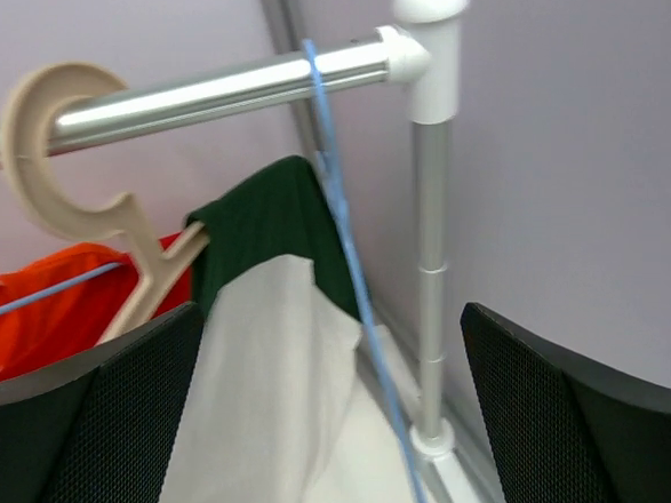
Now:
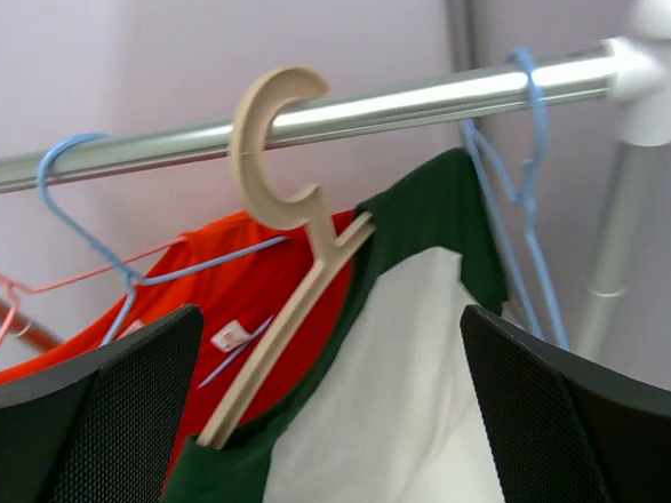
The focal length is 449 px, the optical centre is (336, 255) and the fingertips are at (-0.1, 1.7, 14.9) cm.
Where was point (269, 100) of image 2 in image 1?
[44, 99]
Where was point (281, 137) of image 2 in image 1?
[66, 139]
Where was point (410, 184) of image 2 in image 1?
[245, 192]
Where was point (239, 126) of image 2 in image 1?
[6, 127]
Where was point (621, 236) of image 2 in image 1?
[432, 212]
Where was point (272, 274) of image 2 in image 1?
[109, 305]
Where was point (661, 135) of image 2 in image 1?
[440, 112]
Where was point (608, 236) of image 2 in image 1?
[422, 214]
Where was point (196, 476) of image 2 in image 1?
out of view
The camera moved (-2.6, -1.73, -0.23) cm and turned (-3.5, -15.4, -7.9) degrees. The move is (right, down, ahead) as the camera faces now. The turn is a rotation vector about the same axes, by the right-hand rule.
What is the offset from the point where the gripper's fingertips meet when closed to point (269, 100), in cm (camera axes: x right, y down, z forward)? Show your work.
Same point in image 1: (44, 99)
Lens distortion: small
Without the rotation = (44, 99) rotated by (3.5, 15.4, 7.9) degrees = (211, 60)
Shift in x = 211 - 269 = -58 px
Pixels from centre = 211 - 336 = -125 px
Depth = (focal length * move right - pixels from centre * move ahead) / shift = (449 * (-2.6) - (-125) * (-0.23)) / (-58) = (-1167.4 - 28.75) / (-58) = -1196.15 / (-58) = 20.6 cm
Right of the camera = (x - centre x) * depth / focal length = (269 - 336) * 20.6 / 449 = -3.1 cm
Down from the camera = (y - centre y) * depth / focal length = (100 - 255) * 20.6 / 449 = -7.1 cm
From the fingertips = (right, down, depth) - fingertips = (-3.1, -7.1, 20.6) - (-0.1, 1.7, 14.9) = (-3.0, -8.8, 5.7) cm
Would closing now pinch that exact spot? no
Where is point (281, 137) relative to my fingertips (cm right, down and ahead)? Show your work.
Same point in image 1: (66, 139)
Lens distortion: small
Without the rotation = (66, 139) rotated by (3.5, 15.4, 7.9) degrees = (225, 98)
Shift in x = 225 - 281 = -56 px
Pixels from centre = 225 - 336 = -111 px
Depth = (focal length * move right - pixels from centre * move ahead) / shift = (449 * (-2.6) - (-111) * (-0.23)) / (-56) = (-1167.4 - 25.53) / (-56) = -1192.93 / (-56) = 21.3 cm
Right of the camera = (x - centre x) * depth / focal length = (281 - 336) * 21.3 / 449 = -2.6 cm
Down from the camera = (y - centre y) * depth / focal length = (137 - 255) * 21.3 / 449 = -5.6 cm
From the fingertips = (right, down, depth) - fingertips = (-2.6, -5.6, 21.3) - (-0.1, 1.7, 14.9) = (-2.5, -7.3, 6.4) cm
Would closing now pinch that exact spot? no
